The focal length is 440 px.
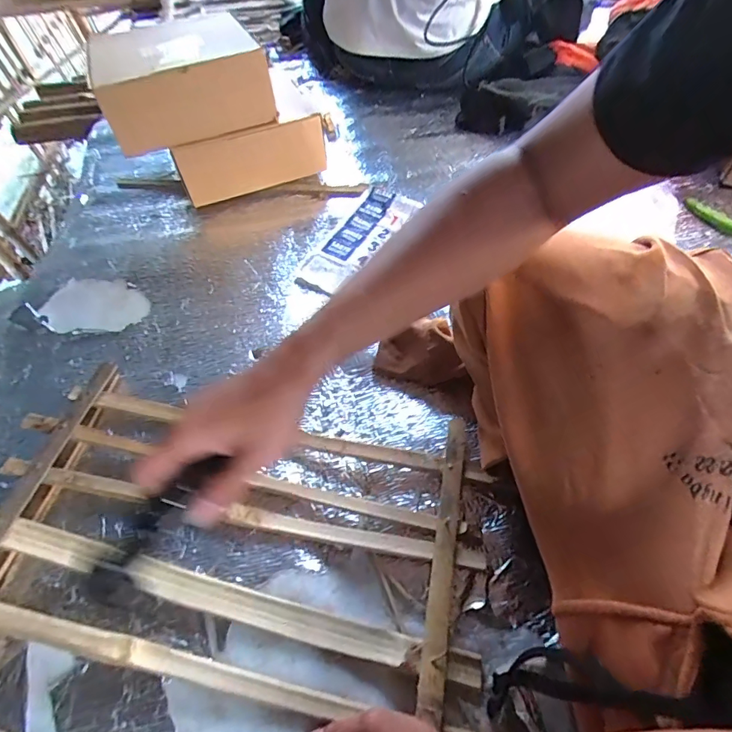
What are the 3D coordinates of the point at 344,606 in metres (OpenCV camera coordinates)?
(-0.020, 0.223, 0.406)

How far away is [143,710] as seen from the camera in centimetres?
35.1

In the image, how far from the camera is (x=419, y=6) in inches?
32.69

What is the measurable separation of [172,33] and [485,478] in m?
0.797

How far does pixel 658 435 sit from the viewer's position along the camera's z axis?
0.331 meters

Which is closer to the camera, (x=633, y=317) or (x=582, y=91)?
(x=582, y=91)

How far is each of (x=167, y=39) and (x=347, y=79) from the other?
0.464 metres

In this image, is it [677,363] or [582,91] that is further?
[677,363]

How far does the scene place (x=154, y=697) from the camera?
357 millimetres

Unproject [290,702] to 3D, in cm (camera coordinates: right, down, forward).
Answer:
(-6.0, 27.0, 35.1)

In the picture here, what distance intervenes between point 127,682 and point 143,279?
1.664ft

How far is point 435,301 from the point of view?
1.096 feet

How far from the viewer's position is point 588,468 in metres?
0.335

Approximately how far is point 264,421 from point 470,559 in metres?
0.268

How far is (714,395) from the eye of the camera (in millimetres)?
326

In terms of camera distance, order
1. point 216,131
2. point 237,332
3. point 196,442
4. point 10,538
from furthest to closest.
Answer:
point 216,131 > point 237,332 > point 10,538 > point 196,442

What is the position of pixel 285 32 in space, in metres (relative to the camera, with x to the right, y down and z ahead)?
(-0.219, -0.910, 1.194)

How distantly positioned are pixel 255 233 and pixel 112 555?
0.502 metres

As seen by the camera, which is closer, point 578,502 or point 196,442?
point 196,442

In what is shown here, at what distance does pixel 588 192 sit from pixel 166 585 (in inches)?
18.82

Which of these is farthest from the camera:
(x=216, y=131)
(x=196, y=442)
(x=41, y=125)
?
(x=41, y=125)

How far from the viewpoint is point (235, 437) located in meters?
0.283

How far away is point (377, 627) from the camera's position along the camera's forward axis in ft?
1.314
